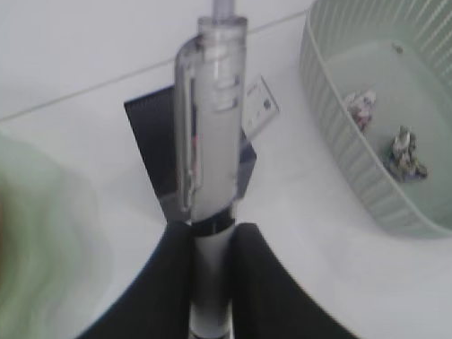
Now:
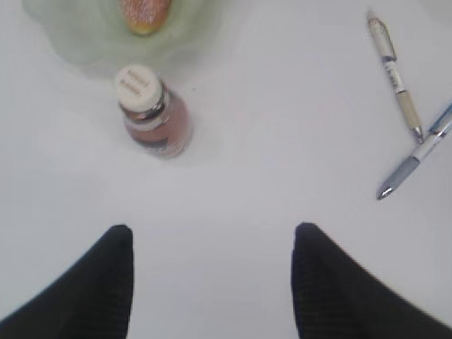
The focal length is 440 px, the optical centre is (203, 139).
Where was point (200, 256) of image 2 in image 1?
out of view
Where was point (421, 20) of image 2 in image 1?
[330, 282]
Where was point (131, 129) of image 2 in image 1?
out of view
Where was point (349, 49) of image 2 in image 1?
hidden
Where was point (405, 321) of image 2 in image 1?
on the gripper
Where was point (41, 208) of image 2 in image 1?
out of view
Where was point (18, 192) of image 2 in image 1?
out of view
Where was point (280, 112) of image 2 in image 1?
out of view
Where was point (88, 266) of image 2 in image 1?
on the gripper
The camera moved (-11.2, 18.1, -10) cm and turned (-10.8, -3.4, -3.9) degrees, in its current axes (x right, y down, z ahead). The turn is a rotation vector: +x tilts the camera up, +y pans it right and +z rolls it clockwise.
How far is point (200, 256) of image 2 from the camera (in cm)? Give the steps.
Same point in image 1: out of view, so can't triangulate
Estimated depth ≈ 43.6 cm
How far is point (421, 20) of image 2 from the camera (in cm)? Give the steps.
Same point in image 1: (330, 282)
Lens distortion: small
With the camera's turn undone = (330, 282) rotated by (10.8, 3.4, 3.9) degrees = (346, 205)
Disparity in y = 205 − 20 = 185 px
Pixels from centre = 205 − 139 = 66 px
Depth = (focal length × move down − pixels from centre × move ahead) / disparity = (440 × 18.1 − 66 × (-10)) / 185 = (7964 − (-660)) / 185 = 8624 / 185 = 46.6 cm
